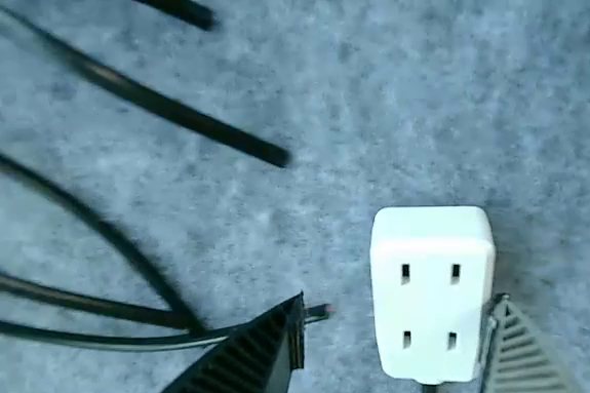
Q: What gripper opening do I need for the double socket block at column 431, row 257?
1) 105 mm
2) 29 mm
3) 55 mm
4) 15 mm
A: 2
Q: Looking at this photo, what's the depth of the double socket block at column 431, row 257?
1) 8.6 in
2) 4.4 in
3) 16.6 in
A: 2
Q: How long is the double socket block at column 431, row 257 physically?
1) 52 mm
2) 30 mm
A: 1
